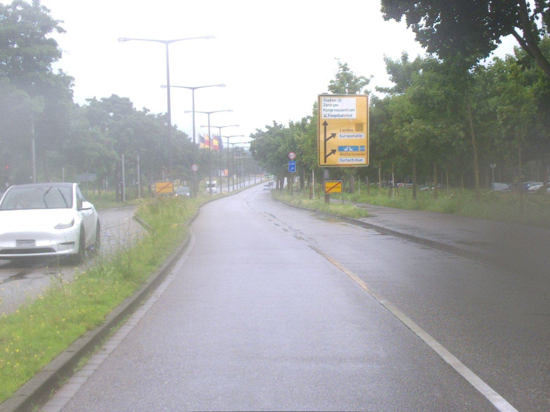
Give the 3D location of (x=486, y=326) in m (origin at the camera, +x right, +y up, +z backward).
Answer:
(2.30, -1.30, -12.82)

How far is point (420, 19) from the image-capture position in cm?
3440

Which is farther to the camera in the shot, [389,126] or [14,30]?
[389,126]

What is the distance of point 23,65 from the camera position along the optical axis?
218 ft

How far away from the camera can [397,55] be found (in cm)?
7038

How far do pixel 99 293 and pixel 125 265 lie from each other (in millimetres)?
2027

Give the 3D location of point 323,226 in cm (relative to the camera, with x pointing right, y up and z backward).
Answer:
(284, -121, -6935)

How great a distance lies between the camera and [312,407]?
806cm

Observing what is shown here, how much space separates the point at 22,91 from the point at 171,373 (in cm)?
5742

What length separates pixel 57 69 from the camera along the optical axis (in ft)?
219

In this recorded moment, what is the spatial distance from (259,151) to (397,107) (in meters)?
8.86

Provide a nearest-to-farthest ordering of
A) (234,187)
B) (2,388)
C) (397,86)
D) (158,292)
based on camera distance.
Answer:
(2,388), (158,292), (234,187), (397,86)

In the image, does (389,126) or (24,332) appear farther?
(389,126)

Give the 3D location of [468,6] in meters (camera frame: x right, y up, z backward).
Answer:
(5.26, 5.40, -32.05)

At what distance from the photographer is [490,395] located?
338 inches

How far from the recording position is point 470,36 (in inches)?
1239

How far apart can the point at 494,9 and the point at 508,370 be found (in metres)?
22.6

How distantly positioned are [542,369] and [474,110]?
42.8 m

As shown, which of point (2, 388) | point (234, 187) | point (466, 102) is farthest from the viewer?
point (234, 187)

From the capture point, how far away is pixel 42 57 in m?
67.0

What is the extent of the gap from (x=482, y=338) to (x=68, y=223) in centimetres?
1238

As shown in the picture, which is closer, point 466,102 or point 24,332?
point 24,332

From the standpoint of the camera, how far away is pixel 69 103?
71.4 m
